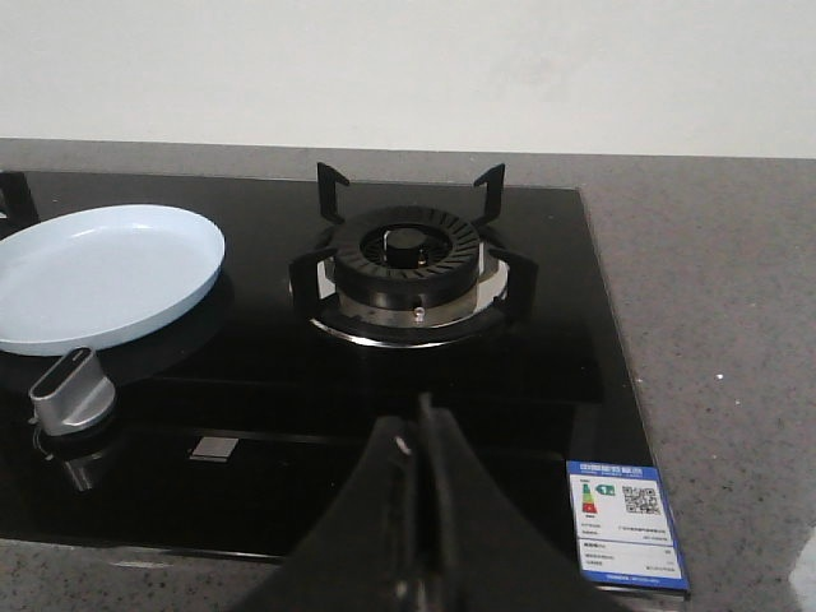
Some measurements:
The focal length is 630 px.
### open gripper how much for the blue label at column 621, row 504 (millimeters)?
48mm

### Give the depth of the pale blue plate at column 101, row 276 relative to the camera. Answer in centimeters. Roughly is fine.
48cm

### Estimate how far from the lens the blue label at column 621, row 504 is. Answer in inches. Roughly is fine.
12in

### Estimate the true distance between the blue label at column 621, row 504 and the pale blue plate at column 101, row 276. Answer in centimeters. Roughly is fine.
40cm

